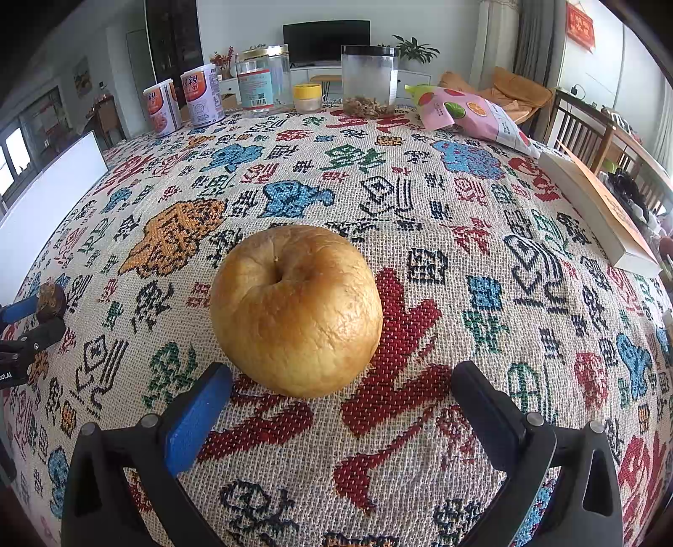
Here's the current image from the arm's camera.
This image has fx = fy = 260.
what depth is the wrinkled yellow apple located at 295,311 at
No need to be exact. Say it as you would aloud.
seven centimetres
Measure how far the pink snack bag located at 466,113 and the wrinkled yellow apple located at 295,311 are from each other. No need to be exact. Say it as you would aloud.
thirty-five centimetres
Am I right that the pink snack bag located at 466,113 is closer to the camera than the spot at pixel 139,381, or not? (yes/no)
no
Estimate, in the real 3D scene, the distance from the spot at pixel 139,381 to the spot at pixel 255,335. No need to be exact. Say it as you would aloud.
ten centimetres
